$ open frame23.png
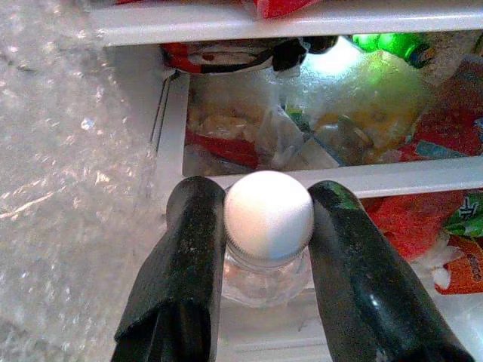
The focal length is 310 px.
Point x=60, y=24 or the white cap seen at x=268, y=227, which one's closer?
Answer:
Out of the white cap seen at x=268, y=227 and point x=60, y=24, closest to the camera is the white cap seen at x=268, y=227.
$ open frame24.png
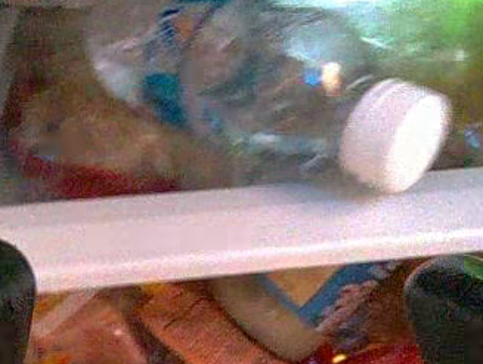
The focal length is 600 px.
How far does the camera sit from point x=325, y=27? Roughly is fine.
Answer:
Point x=325, y=27 is at a depth of 20 centimetres.
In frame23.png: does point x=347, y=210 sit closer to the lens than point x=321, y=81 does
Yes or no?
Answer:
yes
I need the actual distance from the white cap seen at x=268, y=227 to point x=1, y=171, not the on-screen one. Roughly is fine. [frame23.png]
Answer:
The white cap seen at x=268, y=227 and point x=1, y=171 sit about 10 centimetres from each other.
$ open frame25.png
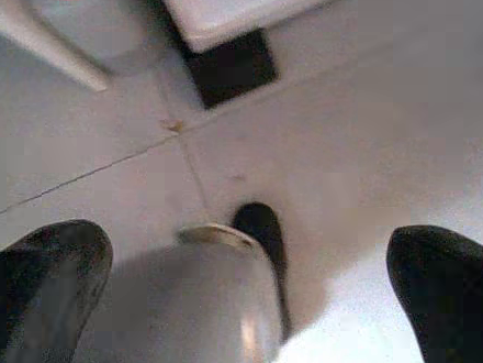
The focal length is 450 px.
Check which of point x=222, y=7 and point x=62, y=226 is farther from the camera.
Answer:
Checking point x=222, y=7 against point x=62, y=226, the farther from the camera turns out to be point x=222, y=7.
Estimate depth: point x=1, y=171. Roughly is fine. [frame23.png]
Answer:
Point x=1, y=171 appears at a camera distance of 11 centimetres.
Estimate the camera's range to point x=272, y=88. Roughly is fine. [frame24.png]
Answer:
Judging by eye, point x=272, y=88 is 20 centimetres from the camera.
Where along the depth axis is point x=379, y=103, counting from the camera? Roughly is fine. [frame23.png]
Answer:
The z-distance from the camera to point x=379, y=103 is 45 centimetres.
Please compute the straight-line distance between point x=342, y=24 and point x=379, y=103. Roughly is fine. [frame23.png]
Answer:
Measured point to point, point x=342, y=24 and point x=379, y=103 are 34 centimetres apart.
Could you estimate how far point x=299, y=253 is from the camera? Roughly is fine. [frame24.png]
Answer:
Judging by eye, point x=299, y=253 is 17 centimetres from the camera.
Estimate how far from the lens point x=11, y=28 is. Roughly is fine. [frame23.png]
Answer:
The distance between the lens and point x=11, y=28 is 12 centimetres.
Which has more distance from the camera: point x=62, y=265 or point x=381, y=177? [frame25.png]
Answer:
Comparing how far point x=381, y=177 and point x=62, y=265 are from the camera, the farther is point x=381, y=177.
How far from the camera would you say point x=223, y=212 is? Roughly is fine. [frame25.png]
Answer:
The distance between the lens and point x=223, y=212 is 61 centimetres.
